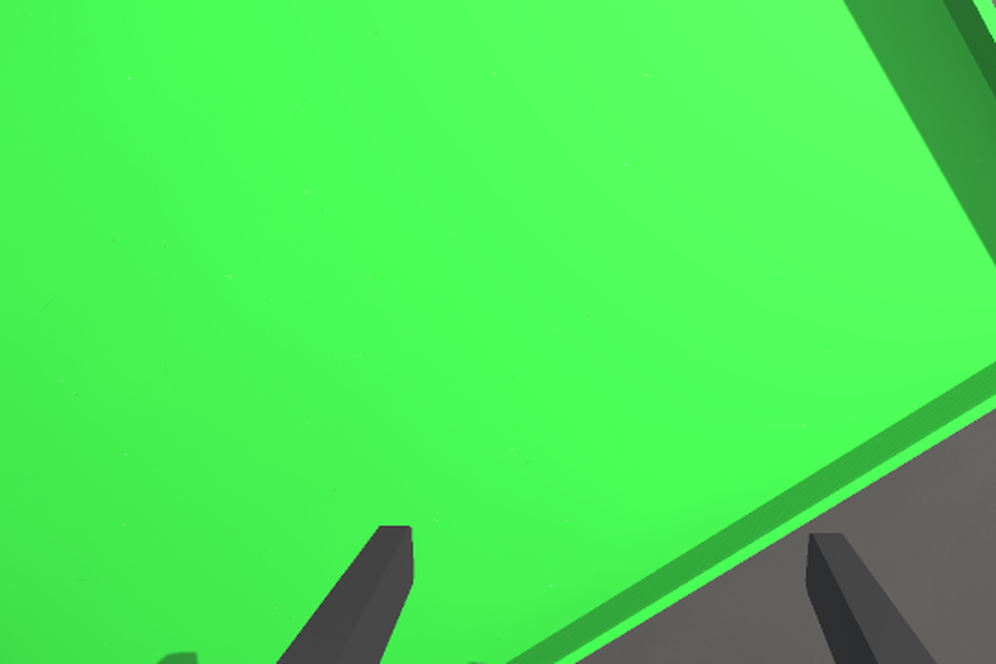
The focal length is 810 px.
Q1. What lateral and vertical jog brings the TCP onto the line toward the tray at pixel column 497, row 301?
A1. left 27 mm; up 33 mm

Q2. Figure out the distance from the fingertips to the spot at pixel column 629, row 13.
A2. roughly 111 mm

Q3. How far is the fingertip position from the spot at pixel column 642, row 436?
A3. roughly 59 mm

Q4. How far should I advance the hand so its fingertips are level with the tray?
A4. roughly 56 mm

